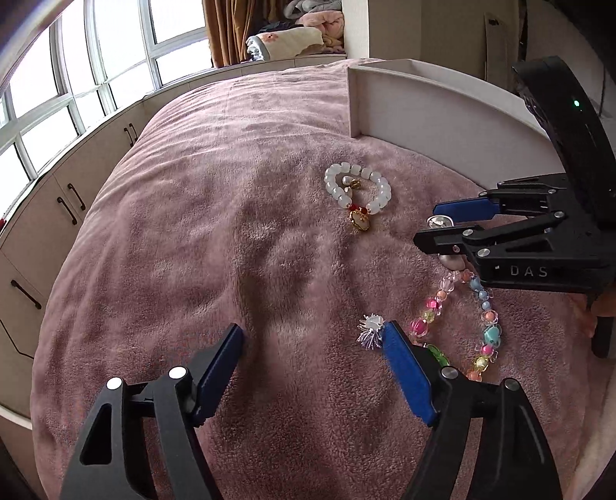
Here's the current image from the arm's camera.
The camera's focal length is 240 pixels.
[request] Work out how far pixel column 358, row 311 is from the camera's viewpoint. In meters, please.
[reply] 0.129
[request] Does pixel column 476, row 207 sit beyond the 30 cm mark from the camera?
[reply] No.
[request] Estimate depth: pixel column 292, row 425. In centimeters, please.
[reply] 9.2
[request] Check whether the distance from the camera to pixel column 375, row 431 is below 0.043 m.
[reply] No.
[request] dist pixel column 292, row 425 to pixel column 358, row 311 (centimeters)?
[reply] 7.1
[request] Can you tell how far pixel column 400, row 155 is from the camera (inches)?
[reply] 8.8
